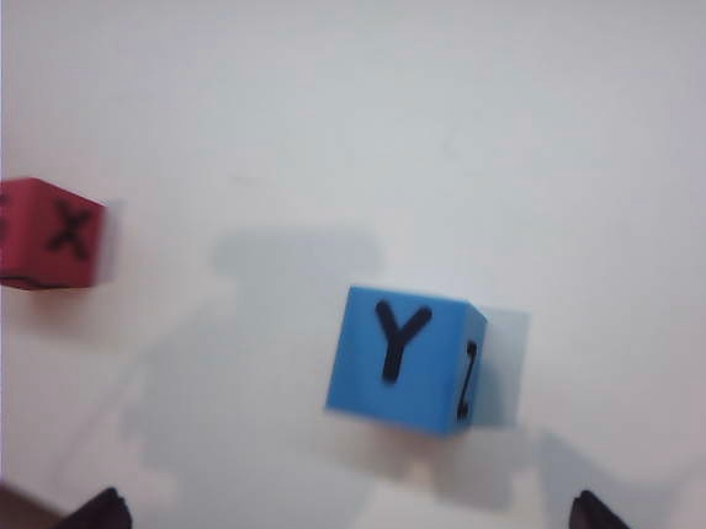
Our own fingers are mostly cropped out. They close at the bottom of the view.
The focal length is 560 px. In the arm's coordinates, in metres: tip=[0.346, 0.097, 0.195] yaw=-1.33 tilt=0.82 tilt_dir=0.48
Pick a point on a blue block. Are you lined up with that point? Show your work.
Blue block: pixel (407, 357)
Going straight down, the gripper lands at: (478, 463)
Offset right in the picture ≈ -0.020 m
Offset up in the picture ≈ 0.041 m
Picture right, in the arm's axes = (cos(yaw), sin(yaw)) = (cos(-1.33), sin(-1.33)) = (0.238, -0.971)
Picture up, in the arm's axes = (-sin(yaw), cos(yaw)) = (0.971, 0.238)
Move = offset right · picture right + offset up · picture up = -0.020 · (0.238, -0.971) + 0.041 · (0.971, 0.238) = (0.035, 0.029) m
Goal = tip + move = (0.346, 0.097) + (0.035, 0.029) = (0.381, 0.126) m
Distance to move = √(0.035² + 0.029²) = 0.045 m
Lined up (within 0.02 m)? 0.045 ≥ 0.02, so no
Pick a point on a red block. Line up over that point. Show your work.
Red block: pixel (49, 233)
Going straight down, the gripper lands at: (478, 463)
Offset right in the picture ≈ -0.229 m
Offset up in the picture ≈ 0.115 m
Picture right, in the arm's axes = (cos(yaw), sin(yaw)) = (cos(-1.33), sin(-1.33)) = (0.238, -0.971)
Picture up, in the arm's axes = (-sin(yaw), cos(yaw)) = (0.971, 0.238)
Move = offset right · picture right + offset up · picture up = -0.229 · (0.238, -0.971) + 0.115 · (0.971, 0.238) = (0.057, 0.250) m
Goal = tip + move = (0.346, 0.097) + (0.057, 0.250) = (0.403, 0.347) m
Distance to move = √(0.057² + 0.250²) = 0.256 m
Lined up already (within 0.02 m)? 0.256 ≥ 0.02, so no
